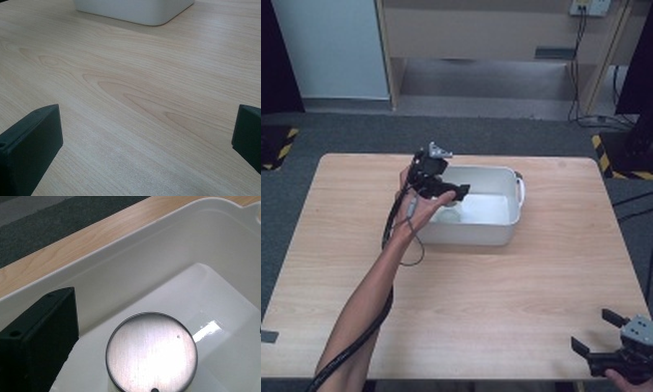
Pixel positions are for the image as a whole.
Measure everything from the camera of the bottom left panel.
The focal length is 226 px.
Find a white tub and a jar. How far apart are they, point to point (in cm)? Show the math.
White tub: at (247, 226), depth ≈ 21.9 cm
Jar: at (151, 359), depth ≈ 12.1 cm
Difference across the image ≈ 13.6 cm
Depth difference = 21.9 - 12.1 = 9.8 cm
Distance = √(difference across the image² + depth difference²) = √(13.6² + 9.8²) = 16.8 cm
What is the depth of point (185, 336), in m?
0.13
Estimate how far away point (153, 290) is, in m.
0.27
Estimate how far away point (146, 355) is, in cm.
12.3
